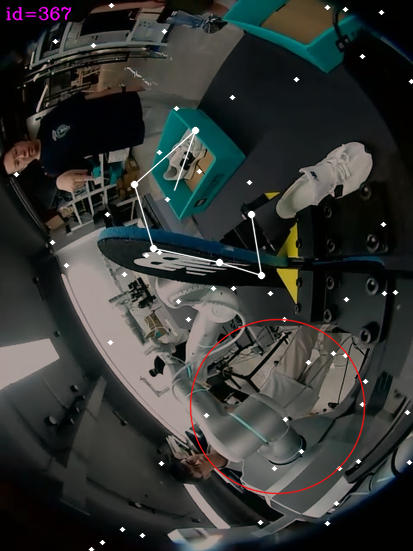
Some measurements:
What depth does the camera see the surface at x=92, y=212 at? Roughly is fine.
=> Close to 383 cm.
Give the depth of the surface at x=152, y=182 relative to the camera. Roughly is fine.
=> Close to 282 cm.
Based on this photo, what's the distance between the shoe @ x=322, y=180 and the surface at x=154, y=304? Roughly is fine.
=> It comes to 438 cm.
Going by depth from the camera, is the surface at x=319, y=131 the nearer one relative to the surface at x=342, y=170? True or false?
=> False
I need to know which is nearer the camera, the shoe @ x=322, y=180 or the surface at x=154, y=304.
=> It's the shoe @ x=322, y=180.
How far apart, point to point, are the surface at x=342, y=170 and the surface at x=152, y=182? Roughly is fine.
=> Close to 310 cm.
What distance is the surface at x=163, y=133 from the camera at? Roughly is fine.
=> Somewhere near 56 cm.
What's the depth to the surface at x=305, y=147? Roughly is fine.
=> The surface at x=305, y=147 sits about 36 cm away.
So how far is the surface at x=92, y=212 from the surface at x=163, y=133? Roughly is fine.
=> Close to 444 cm.
